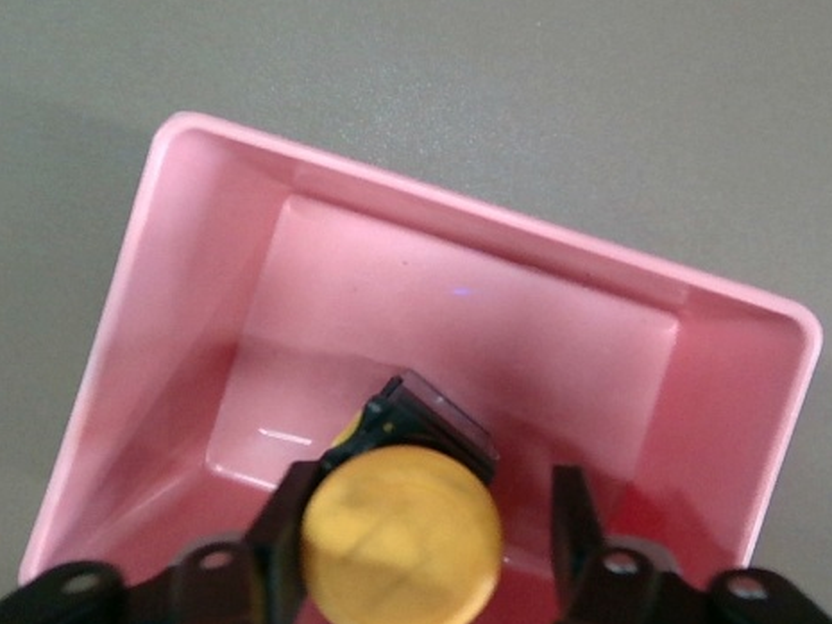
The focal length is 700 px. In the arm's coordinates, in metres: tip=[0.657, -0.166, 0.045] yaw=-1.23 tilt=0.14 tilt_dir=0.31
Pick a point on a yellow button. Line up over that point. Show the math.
Yellow button: pixel (403, 539)
Going straight down, the gripper lands at: (442, 503)
Gap right in the image ≈ -0.006 m
Gap up in the image ≈ 0.003 m
Image right, in the arm's axes = (cos(yaw), sin(yaw)) = (cos(-1.23), sin(-1.23)) = (0.334, -0.942)
Image up, in the arm's axes = (-sin(yaw), cos(yaw)) = (0.942, 0.334)
Move = gap right × image right + gap up × image up = -0.006 × (0.334, -0.942) + 0.003 × (0.942, 0.334) = (0.001, 0.007) m
New position = tip + move = (0.657, -0.166) + (0.001, 0.007) = (0.658, -0.159) m
Length of the move = √(0.001² + 0.007²) = 0.007 m
Lined up before the move (within 0.02 m)? 0.007 < 0.02, so yes
